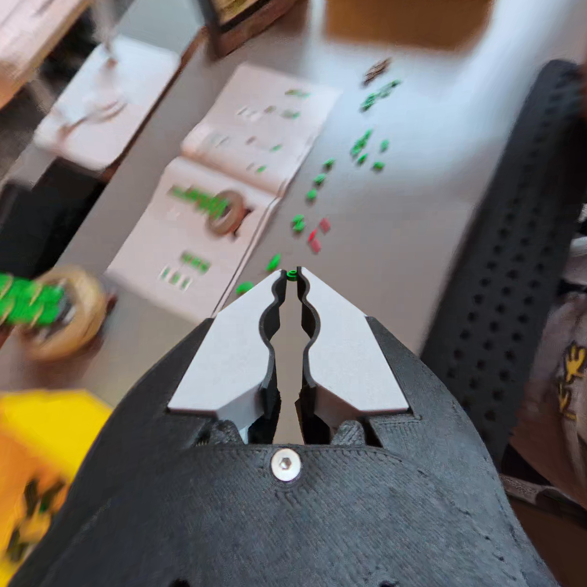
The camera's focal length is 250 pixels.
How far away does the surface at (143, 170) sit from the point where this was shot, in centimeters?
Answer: roughly 37.4 centimeters
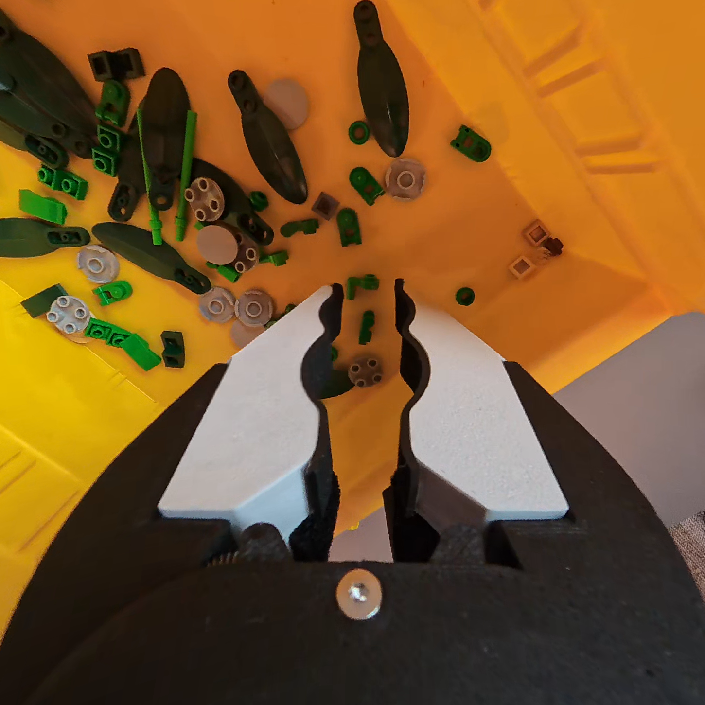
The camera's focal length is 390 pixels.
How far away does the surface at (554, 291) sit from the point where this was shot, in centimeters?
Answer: roughly 13.7 centimeters
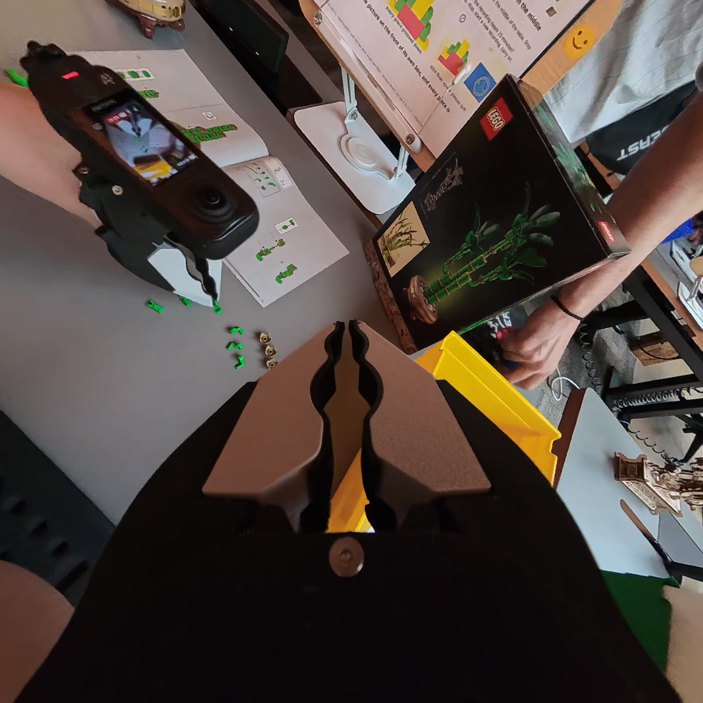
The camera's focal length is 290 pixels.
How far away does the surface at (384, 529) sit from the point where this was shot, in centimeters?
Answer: roughly 31.3 centimeters
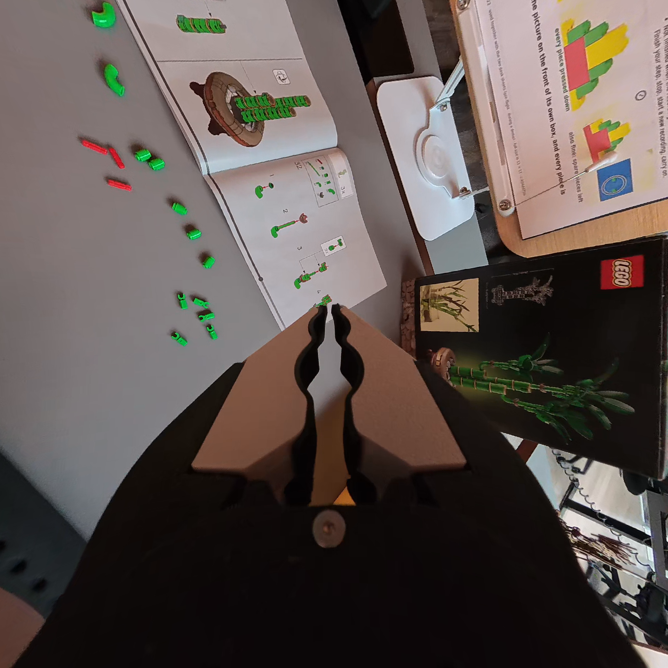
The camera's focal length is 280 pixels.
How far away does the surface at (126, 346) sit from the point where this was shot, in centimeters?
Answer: roughly 24.9 centimeters
